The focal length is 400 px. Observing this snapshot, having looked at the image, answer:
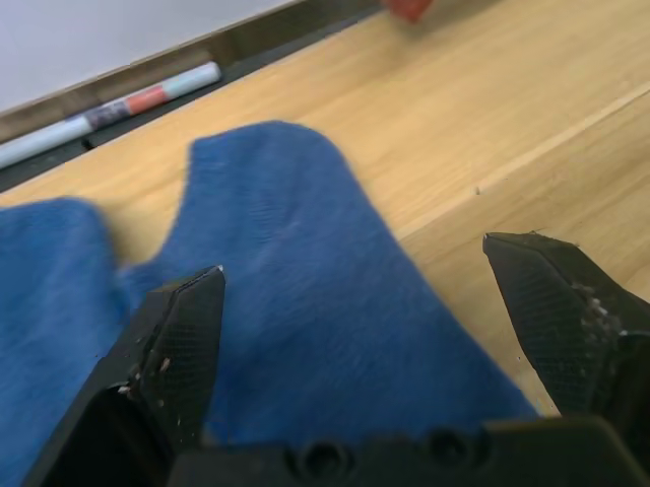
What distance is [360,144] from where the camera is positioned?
166 mm

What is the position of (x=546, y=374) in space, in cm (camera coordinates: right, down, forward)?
(4.5, 2.7, 8.2)

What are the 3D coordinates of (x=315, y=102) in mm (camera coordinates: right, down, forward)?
(-6, -60, 174)

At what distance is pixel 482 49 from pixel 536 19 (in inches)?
1.45

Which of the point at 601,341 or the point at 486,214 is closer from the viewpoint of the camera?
the point at 601,341

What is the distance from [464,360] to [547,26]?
0.577 feet

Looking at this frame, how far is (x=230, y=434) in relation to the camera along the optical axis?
11.3cm

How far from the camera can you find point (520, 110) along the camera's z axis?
18.0 cm

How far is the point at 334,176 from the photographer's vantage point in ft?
0.516

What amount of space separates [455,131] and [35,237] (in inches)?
6.51

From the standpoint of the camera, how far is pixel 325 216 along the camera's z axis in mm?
147

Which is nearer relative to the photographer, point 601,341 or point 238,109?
point 601,341

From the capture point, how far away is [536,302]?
0.084m

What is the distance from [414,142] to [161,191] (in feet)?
0.337

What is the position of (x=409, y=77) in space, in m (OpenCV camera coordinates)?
(0.037, -0.075, 0.184)

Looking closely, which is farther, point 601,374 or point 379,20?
point 379,20

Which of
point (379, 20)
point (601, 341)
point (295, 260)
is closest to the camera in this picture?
point (601, 341)

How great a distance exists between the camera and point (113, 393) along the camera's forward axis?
60mm

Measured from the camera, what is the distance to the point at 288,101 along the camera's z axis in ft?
0.568

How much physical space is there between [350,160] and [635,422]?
0.124m

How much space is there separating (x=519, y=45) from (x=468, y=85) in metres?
0.040

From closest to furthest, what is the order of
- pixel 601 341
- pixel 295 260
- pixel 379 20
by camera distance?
pixel 601 341 < pixel 295 260 < pixel 379 20

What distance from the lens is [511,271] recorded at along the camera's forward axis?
9.7 cm
